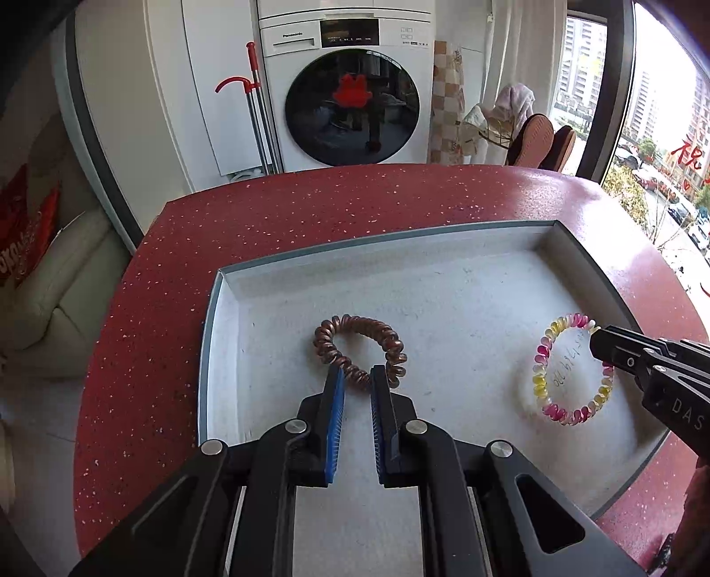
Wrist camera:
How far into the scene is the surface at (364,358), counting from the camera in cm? 16.2 centimetres
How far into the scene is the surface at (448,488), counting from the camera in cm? 5.1 centimetres
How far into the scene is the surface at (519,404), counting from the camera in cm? 13.6 centimetres
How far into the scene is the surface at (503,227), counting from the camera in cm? 19.5 centimetres
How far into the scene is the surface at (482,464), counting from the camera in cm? 6.3 centimetres
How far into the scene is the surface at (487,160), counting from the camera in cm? 77.5 centimetres
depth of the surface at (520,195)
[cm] 28.9 centimetres
